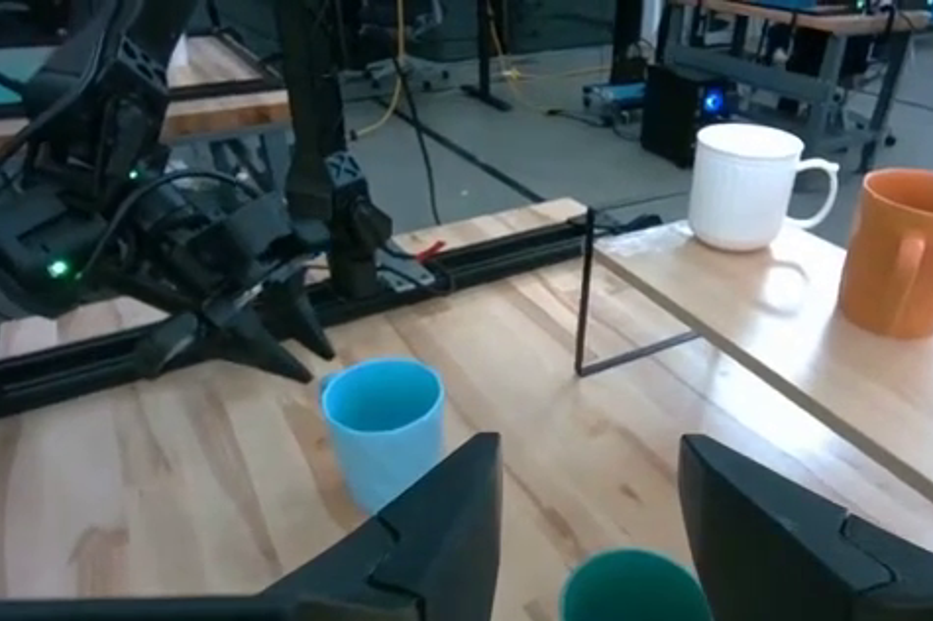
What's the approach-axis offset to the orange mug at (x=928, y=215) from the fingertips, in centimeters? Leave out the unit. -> 29.9
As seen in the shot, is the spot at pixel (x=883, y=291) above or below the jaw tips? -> above
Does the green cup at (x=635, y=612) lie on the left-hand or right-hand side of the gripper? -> right
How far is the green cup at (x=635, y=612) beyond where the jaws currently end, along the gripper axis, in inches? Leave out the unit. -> 7.4
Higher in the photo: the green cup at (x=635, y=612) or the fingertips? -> the fingertips
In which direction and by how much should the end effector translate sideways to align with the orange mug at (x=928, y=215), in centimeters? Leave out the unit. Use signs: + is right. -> 22.4
